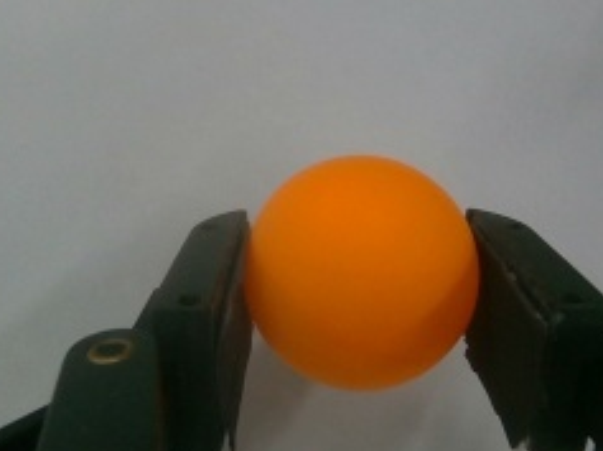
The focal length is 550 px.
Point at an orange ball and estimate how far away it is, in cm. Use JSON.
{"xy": [360, 286], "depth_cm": 6.9}
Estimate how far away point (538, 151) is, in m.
0.18
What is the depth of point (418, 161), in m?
0.17
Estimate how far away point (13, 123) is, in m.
0.15
